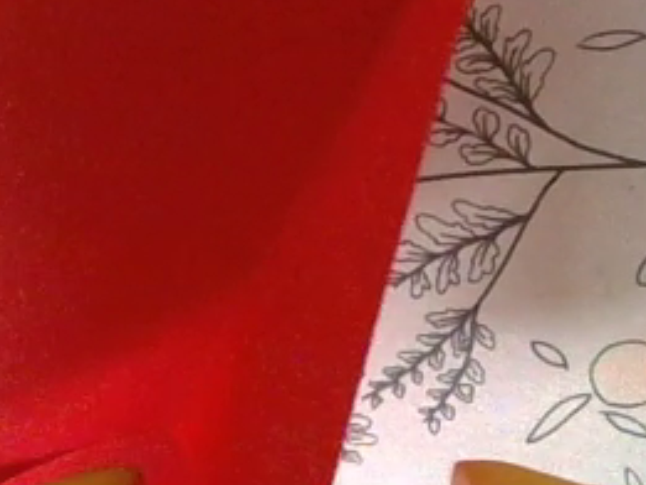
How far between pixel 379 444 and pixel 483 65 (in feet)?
0.16

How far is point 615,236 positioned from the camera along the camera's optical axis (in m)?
0.11

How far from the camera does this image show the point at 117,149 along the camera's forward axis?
0.11 meters

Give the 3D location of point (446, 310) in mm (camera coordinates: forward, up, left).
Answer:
(114, -8, -14)

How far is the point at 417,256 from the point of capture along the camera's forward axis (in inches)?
4.42

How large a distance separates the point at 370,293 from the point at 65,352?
39 millimetres

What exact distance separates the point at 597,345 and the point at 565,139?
0.082 ft

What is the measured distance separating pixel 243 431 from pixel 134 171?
33 mm

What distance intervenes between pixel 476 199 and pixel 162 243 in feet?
0.12

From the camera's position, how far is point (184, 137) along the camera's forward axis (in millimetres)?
106

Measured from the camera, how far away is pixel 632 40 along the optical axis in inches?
3.94

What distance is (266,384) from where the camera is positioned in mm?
114

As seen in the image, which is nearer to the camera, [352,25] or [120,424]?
[352,25]

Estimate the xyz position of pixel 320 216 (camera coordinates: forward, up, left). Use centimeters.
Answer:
(10.8, 0.3, 0.0)

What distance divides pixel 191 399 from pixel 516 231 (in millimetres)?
44

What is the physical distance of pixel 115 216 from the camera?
4.34 inches

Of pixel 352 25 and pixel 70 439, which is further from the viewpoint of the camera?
pixel 70 439

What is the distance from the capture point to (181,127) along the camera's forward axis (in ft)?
0.34

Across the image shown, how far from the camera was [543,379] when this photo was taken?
0.12 metres

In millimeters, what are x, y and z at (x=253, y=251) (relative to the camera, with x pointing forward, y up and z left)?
(111, -1, 8)
